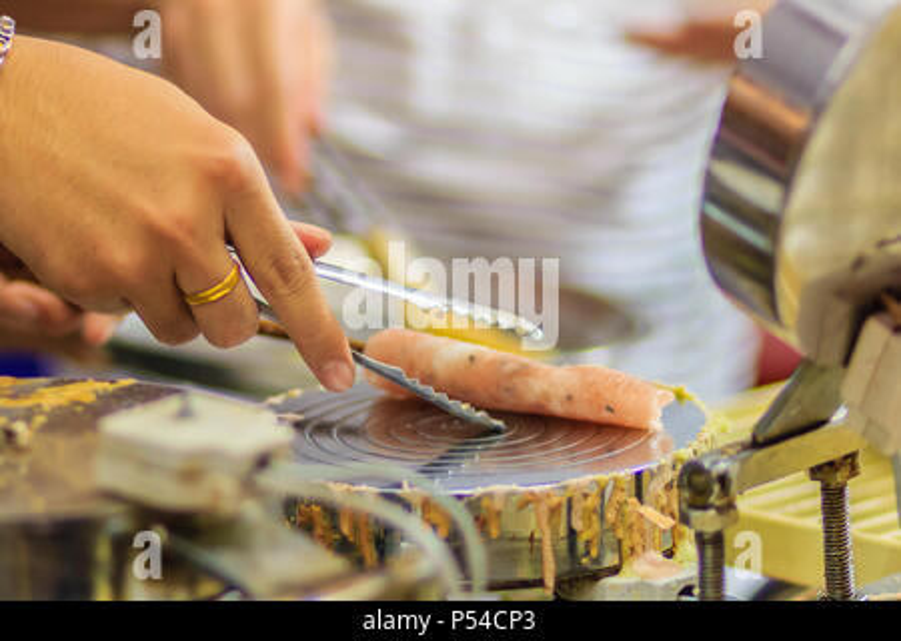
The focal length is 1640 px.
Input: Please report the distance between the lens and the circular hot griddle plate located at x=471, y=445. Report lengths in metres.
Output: That's 0.698 m.
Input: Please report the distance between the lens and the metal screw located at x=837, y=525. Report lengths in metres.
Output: That's 0.635 m.
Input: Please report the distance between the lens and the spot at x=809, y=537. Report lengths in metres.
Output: That's 0.749 m.
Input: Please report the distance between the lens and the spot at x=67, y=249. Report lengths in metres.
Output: That's 0.678 m.
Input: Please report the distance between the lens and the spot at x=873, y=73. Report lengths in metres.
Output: That's 0.493 m.
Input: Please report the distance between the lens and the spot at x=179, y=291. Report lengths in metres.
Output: That's 0.705 m.
